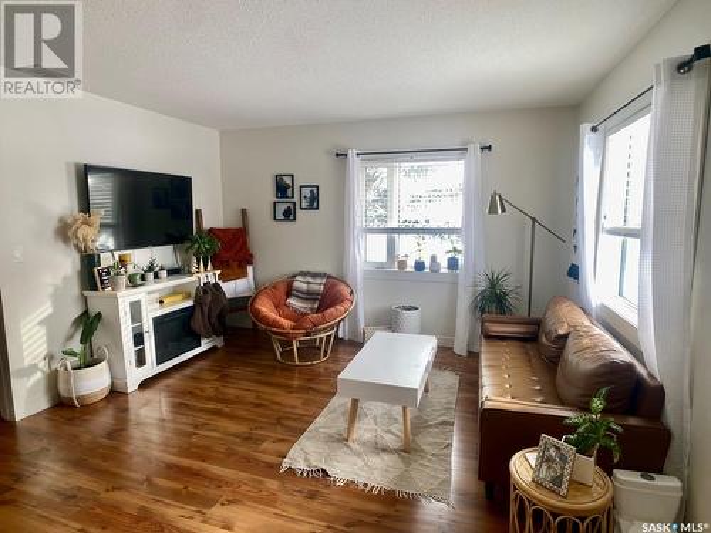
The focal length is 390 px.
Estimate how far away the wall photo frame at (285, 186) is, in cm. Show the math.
Edges: (284, 173), (284, 199)
Actual span ~ 30.9 cm
Apparent span = 199 - 173 = 26 px
Distance from the camera = focal length * actual span / apparent span = 390 * 30.9 / 26 = 463.5 cm
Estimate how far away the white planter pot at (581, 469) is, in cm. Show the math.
Edges: (586, 455), (581, 483)
Actual span ~ 10.8 cm
Apparent span = sqrt((586 - 581)**2 + (483 - 455)**2) = 28 px
Distance from the camera = focal length * actual span / apparent span = 390 * 10.8 / 28 = 150.4 cm
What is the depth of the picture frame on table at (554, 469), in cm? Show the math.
Edges: (560, 440), (548, 490)
Actual span ~ 19.3 cm
Apparent span = sqrt((560 - 548)**2 + (490 - 440)**2) = 51 px
Distance from the camera = focal length * actual span / apparent span = 390 * 19.3 / 51 = 147.6 cm
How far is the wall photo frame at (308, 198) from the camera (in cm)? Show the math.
Edges: (309, 184), (309, 210)
Actual span ~ 30.7 cm
Apparent span = 210 - 184 = 26 px
Distance from the camera = focal length * actual span / apparent span = 390 * 30.7 / 26 = 460.5 cm
